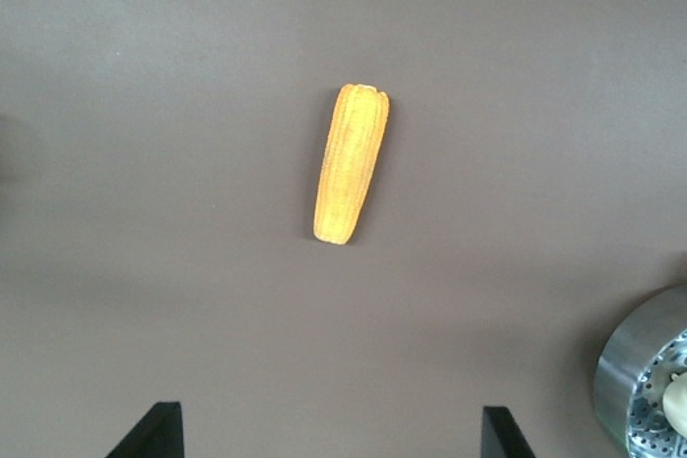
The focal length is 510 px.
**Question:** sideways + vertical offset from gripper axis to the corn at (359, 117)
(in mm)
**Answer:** You'd move 4 mm to the right and 129 mm up.

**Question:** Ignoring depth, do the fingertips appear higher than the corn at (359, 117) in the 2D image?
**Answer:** No.

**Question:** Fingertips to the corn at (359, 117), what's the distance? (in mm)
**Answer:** Looks like 347 mm.

